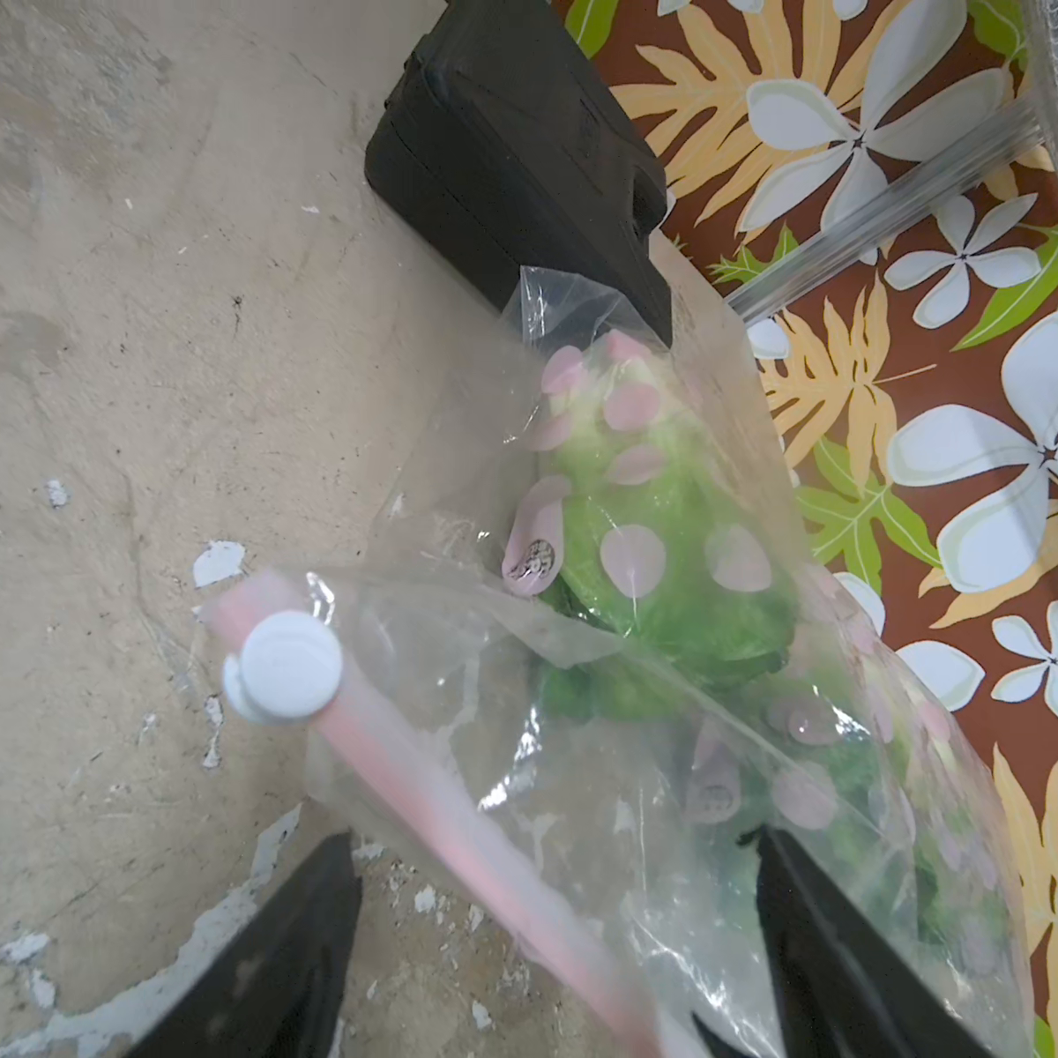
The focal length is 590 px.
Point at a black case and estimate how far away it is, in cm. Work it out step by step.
Position in the image: (518, 166)
Edge pixels: (412, 51), (666, 292)
Size in pixels = √((666 - 412)² + (292 - 51)²) = 350 px
True size ≈ 18.2 cm
Distance = focal length × true size / size in pixels = 590 × 18.2 / 350 = 30.7 cm
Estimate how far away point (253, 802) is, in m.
0.166
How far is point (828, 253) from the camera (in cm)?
72.9
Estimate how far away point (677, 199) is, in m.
0.669
